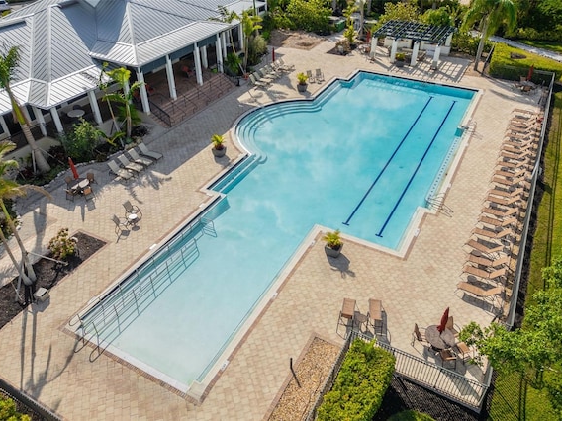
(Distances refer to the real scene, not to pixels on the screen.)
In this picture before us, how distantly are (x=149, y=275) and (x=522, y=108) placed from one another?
94.8 ft

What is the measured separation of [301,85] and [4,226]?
22513mm

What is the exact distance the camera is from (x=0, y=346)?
52.3 ft

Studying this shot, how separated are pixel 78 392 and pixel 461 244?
669 inches

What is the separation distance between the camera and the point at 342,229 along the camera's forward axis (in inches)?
874

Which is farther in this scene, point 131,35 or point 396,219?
point 131,35

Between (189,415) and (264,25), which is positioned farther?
(264,25)

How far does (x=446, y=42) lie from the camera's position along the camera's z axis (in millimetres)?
40192

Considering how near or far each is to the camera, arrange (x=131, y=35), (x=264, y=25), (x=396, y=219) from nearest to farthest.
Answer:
(x=396, y=219) < (x=131, y=35) < (x=264, y=25)

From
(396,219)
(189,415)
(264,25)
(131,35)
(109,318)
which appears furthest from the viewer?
(264,25)

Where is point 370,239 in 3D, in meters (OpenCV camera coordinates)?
(4.51, 1.47, 21.68)

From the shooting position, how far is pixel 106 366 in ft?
50.3

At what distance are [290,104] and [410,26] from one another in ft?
55.0

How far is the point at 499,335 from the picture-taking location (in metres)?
11.8

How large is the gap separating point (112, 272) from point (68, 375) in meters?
4.96

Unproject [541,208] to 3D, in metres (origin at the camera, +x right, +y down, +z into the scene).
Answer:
(13.58, -0.13, 22.45)

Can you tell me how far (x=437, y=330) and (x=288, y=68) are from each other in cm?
2835

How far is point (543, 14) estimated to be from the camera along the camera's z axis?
42.6m

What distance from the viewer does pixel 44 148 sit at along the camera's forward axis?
25.9 meters

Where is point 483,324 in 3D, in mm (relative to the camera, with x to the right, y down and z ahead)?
(7845, 4430, 16706)

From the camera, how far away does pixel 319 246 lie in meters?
20.5

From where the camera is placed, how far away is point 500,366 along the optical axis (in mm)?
11592

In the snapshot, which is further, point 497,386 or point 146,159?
point 146,159
